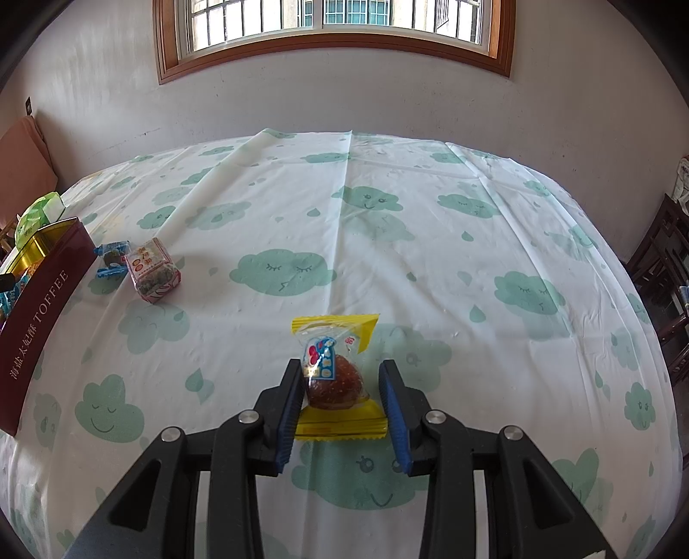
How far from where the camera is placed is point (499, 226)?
22.2 centimetres

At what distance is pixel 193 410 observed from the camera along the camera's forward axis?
0.374 ft

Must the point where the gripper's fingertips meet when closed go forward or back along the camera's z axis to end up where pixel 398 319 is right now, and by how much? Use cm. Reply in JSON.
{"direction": "forward", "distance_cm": 2.3}

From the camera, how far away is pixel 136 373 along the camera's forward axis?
0.124 meters

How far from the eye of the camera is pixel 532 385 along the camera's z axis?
4.71 inches

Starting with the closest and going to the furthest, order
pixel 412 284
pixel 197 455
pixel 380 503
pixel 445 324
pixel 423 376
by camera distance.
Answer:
pixel 197 455 → pixel 380 503 → pixel 423 376 → pixel 445 324 → pixel 412 284

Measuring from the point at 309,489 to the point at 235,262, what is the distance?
156mm

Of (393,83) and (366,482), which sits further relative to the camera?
(393,83)

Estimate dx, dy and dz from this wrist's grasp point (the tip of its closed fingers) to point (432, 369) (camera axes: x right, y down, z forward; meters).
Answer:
(0.049, 0.002, 0.002)

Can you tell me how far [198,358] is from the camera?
13.4cm

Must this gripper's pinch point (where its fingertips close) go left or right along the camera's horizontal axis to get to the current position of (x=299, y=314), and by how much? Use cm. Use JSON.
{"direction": "left", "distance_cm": 2.4}

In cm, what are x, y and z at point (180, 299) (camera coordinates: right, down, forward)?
(-11.1, 0.1, 16.1)

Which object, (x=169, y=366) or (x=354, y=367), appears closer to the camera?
(x=354, y=367)

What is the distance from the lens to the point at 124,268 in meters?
0.174

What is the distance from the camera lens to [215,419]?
112 mm

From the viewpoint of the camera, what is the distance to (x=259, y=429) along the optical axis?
0.074m

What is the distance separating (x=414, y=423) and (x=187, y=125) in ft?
4.750

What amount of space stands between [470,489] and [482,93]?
121.5 cm

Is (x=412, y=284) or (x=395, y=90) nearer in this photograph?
(x=412, y=284)

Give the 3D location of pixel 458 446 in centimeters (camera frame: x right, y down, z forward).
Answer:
(3.5, 4.3, 6.3)

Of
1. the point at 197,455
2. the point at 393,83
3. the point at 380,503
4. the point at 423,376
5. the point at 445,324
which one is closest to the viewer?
the point at 197,455

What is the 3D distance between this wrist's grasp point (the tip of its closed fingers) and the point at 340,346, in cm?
2.6

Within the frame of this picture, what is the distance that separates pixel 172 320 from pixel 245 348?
6.1 centimetres

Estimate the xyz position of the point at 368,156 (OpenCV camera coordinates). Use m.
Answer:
(0.039, -0.189, 0.318)

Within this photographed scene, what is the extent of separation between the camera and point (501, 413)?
0.366ft

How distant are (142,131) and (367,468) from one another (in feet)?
5.538

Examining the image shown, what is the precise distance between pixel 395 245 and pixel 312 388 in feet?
0.435
